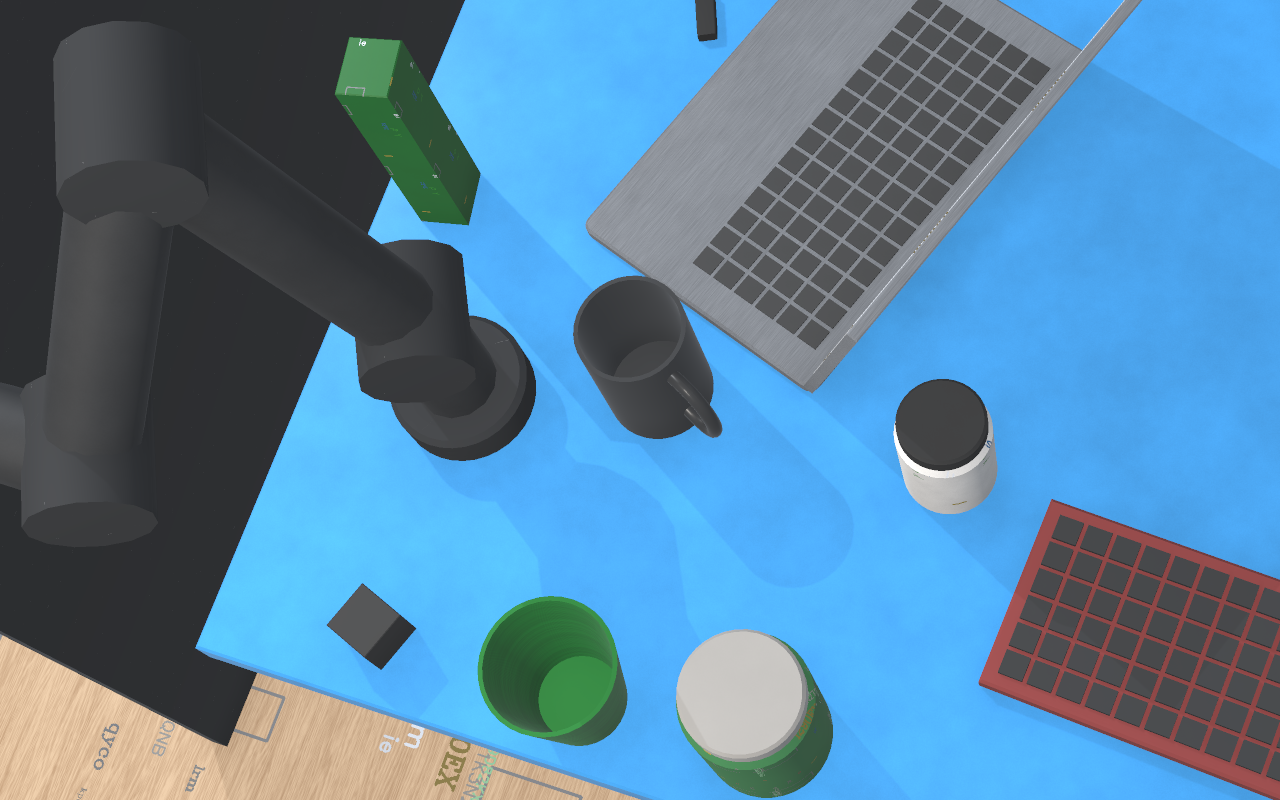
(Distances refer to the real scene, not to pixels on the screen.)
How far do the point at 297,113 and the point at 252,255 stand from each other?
91.8cm

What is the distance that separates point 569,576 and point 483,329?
0.603ft

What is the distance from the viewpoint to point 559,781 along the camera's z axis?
2155mm

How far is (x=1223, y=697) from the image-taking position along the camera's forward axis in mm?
1257

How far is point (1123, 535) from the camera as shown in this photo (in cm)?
130.4

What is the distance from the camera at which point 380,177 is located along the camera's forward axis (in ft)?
7.357

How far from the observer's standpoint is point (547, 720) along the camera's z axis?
134.7cm

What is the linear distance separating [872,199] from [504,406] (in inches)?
11.58

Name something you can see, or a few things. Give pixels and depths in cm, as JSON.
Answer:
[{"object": "mug", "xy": [636, 345], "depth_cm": 142.5}, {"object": "jar", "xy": [754, 713], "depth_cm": 120.1}]

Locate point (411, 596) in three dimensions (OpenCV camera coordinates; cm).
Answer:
(-15.7, 13.5, 140.1)

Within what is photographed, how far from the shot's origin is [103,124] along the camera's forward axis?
3.342ft

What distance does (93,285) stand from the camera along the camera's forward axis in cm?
108.4

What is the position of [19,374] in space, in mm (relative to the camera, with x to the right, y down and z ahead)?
(-517, -21, 1701)

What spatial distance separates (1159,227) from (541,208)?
43.7cm

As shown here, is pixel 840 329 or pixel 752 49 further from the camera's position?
pixel 752 49

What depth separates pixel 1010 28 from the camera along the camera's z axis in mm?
1450

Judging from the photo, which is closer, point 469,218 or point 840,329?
point 840,329

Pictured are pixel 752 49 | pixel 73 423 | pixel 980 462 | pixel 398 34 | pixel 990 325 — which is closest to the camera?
pixel 73 423
